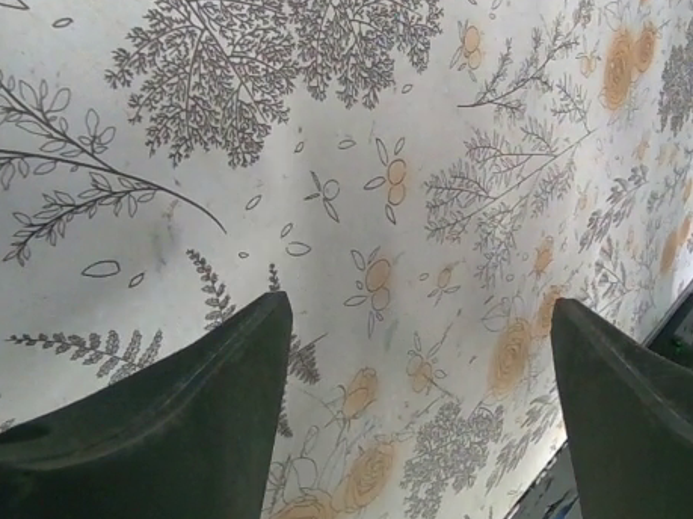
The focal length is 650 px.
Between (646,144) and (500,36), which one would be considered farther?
(646,144)

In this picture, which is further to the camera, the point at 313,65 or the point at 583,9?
the point at 583,9

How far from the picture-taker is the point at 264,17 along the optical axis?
16.9 cm

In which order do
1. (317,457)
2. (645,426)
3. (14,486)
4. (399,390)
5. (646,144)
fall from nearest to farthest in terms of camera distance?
(14,486)
(645,426)
(317,457)
(399,390)
(646,144)

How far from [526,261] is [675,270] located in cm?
29.8

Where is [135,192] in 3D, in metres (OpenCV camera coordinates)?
(-0.048, -0.016, 0.156)

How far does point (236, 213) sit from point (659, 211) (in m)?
0.39

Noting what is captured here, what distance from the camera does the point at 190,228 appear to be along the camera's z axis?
17.0cm

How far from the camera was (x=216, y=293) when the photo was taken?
7.14 inches

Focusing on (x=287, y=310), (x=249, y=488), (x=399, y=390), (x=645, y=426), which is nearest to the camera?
(x=645, y=426)

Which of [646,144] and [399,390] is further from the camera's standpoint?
[646,144]

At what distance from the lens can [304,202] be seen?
0.644 feet

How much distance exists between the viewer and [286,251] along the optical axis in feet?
0.64

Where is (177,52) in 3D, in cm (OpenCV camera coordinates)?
(-3.9, -4.8, 15.4)

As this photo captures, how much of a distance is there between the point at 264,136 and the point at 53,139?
0.180 ft

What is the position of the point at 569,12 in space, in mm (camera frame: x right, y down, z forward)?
(104, -115, 286)

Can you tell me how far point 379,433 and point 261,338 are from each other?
0.14 m

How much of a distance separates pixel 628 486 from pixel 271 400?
0.07 meters

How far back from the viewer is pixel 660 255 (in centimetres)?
48.7

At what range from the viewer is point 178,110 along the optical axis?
0.521ft

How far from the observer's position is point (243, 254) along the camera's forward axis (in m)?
0.18

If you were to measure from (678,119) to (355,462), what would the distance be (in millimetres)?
358

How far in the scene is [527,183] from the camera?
29.6cm
